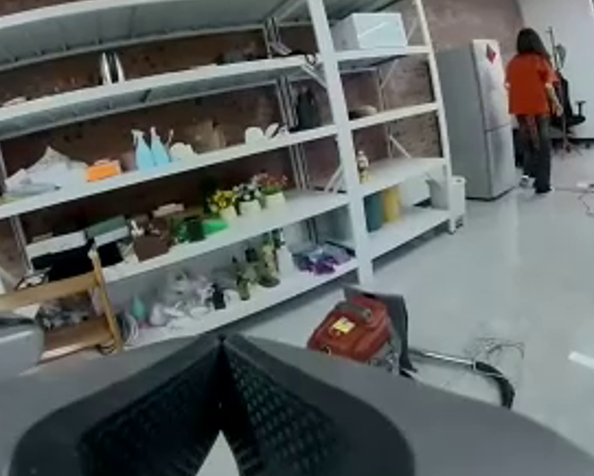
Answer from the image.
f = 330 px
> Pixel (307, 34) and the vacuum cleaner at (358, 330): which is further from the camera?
pixel (307, 34)
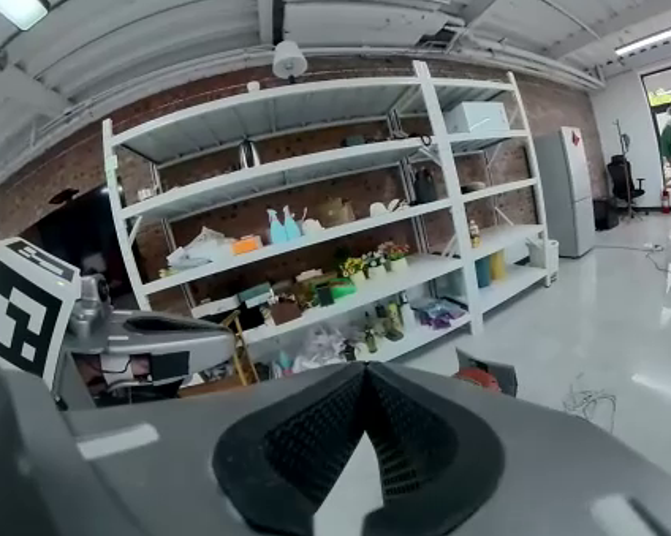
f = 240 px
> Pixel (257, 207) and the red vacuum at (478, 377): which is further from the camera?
pixel (257, 207)
